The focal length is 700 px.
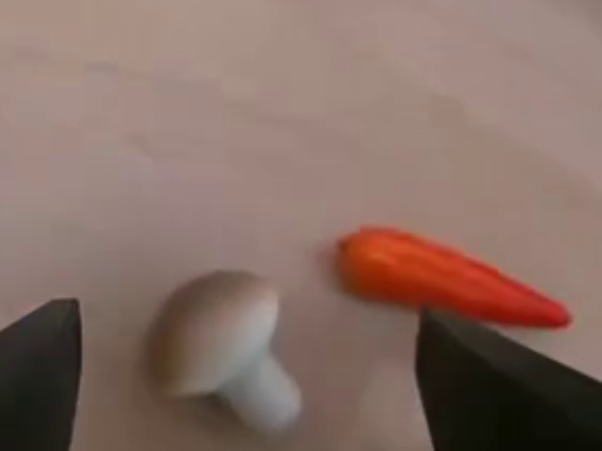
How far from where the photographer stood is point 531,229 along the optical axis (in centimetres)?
16.4

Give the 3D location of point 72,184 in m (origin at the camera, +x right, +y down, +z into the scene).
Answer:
(-0.048, -0.009, 0.141)

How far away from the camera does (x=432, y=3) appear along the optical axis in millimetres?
166

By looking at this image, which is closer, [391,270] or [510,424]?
[510,424]

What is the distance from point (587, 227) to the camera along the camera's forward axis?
16.7cm

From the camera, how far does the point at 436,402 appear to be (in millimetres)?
104

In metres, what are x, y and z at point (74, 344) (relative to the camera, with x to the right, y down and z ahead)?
(-0.031, 0.016, 0.094)

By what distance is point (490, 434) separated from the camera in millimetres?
90

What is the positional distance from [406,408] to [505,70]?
0.079 meters

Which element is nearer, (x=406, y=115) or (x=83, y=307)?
(x=83, y=307)

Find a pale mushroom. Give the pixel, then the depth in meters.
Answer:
(223, 344), 0.142 meters

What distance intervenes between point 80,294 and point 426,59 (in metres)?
0.092

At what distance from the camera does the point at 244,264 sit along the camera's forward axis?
148 mm

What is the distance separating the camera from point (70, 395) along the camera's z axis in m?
0.095

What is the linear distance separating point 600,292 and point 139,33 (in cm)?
11.6

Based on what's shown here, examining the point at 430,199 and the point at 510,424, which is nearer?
the point at 510,424

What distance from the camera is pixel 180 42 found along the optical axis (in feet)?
0.494

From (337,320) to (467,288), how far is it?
27 mm
